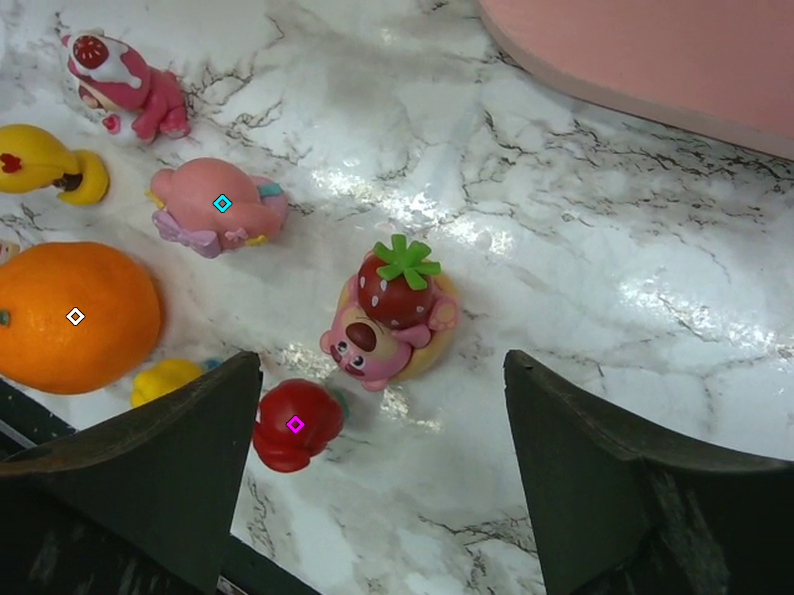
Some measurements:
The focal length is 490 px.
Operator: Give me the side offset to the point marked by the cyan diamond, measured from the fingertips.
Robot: 6.7 cm to the left or so.
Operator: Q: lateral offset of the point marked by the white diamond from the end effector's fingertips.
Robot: Roughly 13.5 cm to the left for the point marked by the white diamond.
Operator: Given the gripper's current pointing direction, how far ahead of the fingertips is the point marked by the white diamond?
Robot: Roughly 5.0 cm.
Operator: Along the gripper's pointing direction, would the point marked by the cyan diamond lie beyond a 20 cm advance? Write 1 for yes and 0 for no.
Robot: 0
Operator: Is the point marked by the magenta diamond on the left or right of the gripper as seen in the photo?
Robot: Left, judging by the image.
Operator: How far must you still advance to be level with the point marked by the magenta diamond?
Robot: About 0.7 cm, forward only.
